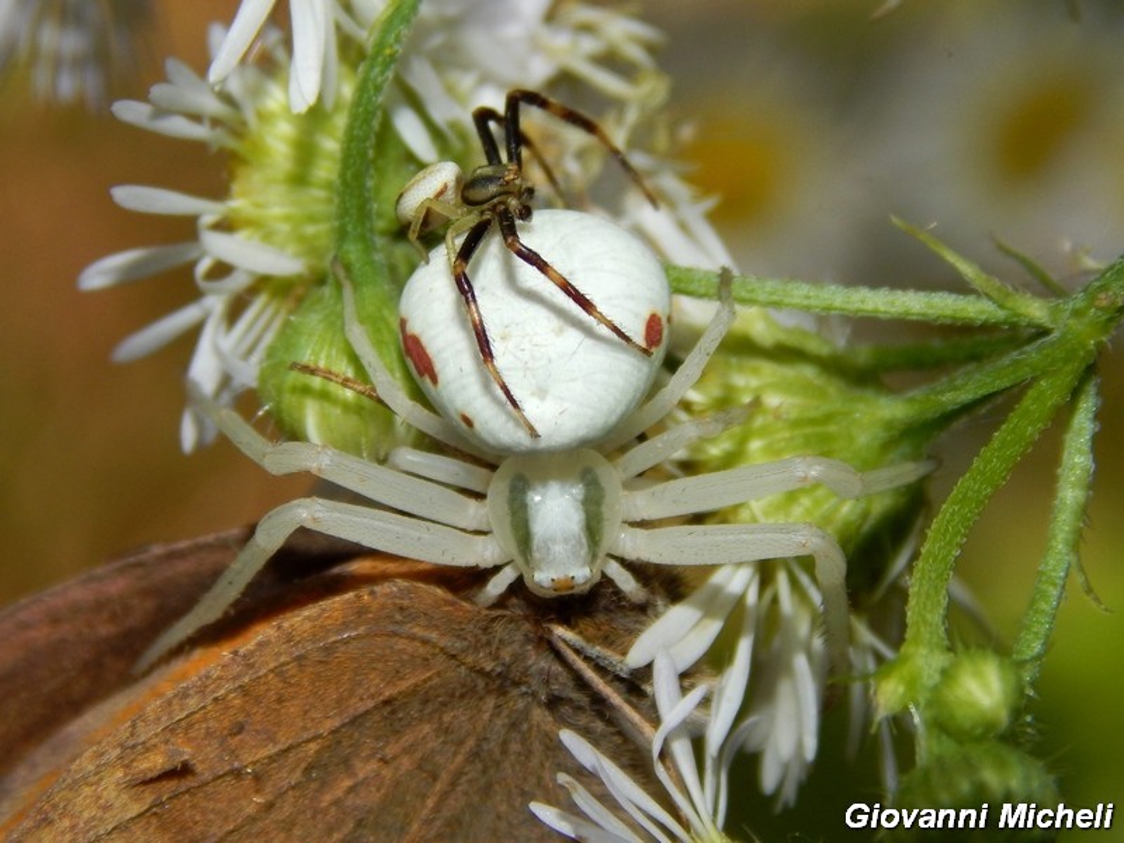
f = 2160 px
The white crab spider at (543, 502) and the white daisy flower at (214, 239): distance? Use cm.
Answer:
1.1 cm.
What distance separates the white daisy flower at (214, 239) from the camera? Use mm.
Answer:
55 mm.
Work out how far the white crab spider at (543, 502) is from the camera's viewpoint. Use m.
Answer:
0.053 m.
